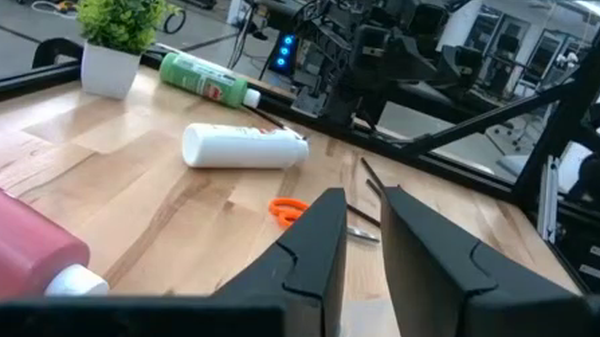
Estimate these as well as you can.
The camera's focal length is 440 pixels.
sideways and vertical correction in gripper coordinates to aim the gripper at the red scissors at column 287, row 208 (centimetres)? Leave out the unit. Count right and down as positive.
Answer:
[-5.3, 19.1]
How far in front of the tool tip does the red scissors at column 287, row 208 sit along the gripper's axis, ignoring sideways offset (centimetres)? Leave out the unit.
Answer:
32.3
